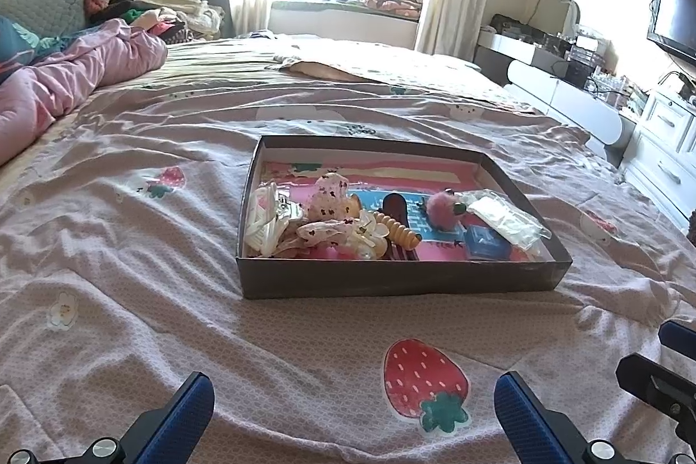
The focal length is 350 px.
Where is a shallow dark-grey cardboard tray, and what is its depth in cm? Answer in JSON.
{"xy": [398, 284], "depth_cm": 26.2}
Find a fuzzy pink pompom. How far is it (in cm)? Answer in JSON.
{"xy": [443, 208], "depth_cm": 32.7}
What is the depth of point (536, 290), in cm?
29.9
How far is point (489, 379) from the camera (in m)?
0.224
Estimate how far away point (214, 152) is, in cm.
39.6
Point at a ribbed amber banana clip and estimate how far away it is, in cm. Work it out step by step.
Pixel: (401, 230)
Edge pixels: (375, 219), (416, 246)
Size in the image = sqrt((416 - 375)^2 + (246 - 219)^2) = 49 px
Actual size: about 4.4 cm
Distance = focal length * actual size / size in the image = 350 * 4.4 / 49 = 31.4 cm
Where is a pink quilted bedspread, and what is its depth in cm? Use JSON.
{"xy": [128, 329], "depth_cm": 19.8}
